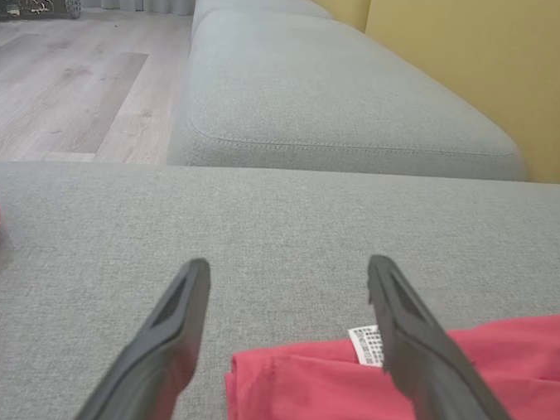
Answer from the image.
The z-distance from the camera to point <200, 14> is 159.6 centimeters.
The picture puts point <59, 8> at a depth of 276.8 centimeters.
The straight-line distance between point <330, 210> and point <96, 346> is 20.6 centimeters.
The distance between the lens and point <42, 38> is 228.7 centimeters.
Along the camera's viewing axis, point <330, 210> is 34.0 centimeters out.
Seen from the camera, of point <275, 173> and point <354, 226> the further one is point <275, 173>.
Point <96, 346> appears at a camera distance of 20.4 centimeters.
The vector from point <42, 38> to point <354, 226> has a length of 259.0 centimeters.
